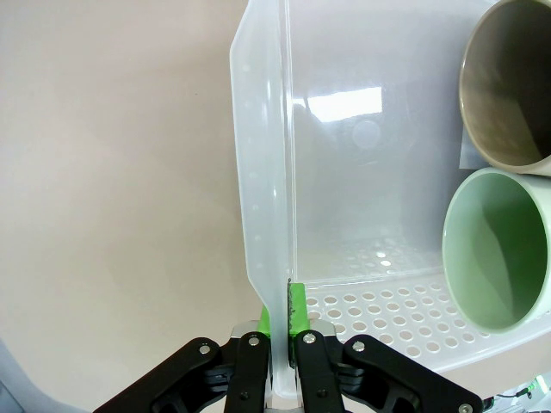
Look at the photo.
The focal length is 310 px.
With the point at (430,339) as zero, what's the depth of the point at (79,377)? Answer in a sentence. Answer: Depth-wise, the point at (79,377) exceeds the point at (430,339) by 12.7 centimetres.
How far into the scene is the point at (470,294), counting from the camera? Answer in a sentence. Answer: The point at (470,294) appears at a camera distance of 15.9 centimetres.
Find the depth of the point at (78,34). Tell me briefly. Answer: The depth of the point at (78,34) is 15.6 centimetres.
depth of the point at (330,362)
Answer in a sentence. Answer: Looking through the camera, the point at (330,362) is about 8.9 centimetres away.
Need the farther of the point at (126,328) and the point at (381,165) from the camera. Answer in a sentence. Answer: Of the point at (126,328) and the point at (381,165), the camera is farther from the point at (126,328).
